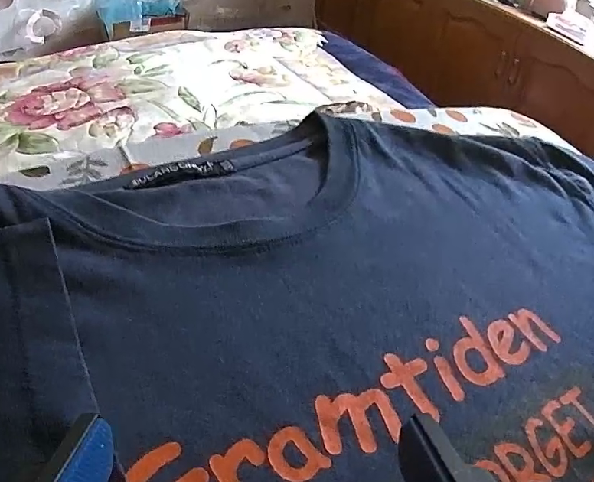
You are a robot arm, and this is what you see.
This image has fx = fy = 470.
What distance separates the spot at pixel (220, 262) from the camera?
Answer: 8 inches
what depth is the spot at pixel (367, 249) at
Answer: 9 inches
Please tell me the depth of the spot at pixel (308, 450) as seen from the camera.
Answer: 6 inches
From the camera, how far is the spot at pixel (291, 405)?
Answer: 6 inches
Less than 20 inches from the camera: is that where the spot at pixel (338, 151) is?
Answer: Yep
From where the camera is, is the spot at pixel (234, 116) the more distant one compared to the spot at pixel (284, 149)?
Answer: Yep
If you stretched a string from the spot at pixel (220, 262) straight to the spot at pixel (234, 116), how long would it be?
Answer: 29 inches
